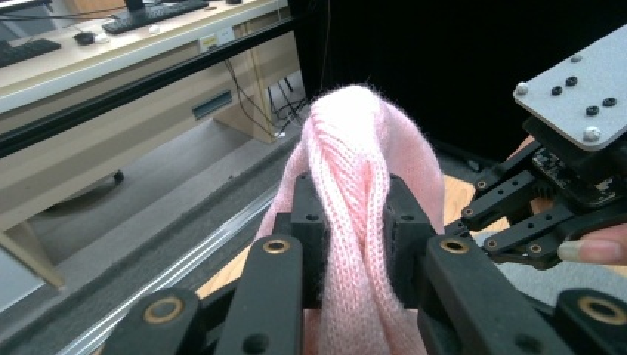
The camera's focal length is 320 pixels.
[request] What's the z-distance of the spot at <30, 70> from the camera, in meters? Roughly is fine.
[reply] Looks like 1.01 m.
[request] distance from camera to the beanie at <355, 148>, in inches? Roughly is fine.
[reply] The camera is 4 in from the beanie at <355, 148>.
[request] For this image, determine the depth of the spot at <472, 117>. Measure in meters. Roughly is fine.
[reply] Estimated at 1.36 m.
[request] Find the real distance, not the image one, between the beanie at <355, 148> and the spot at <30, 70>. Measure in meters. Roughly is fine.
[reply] Estimated: 1.33 m.
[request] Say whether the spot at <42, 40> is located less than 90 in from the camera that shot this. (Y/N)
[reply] Y
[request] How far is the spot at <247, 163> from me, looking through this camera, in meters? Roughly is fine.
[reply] 1.70 m or so.
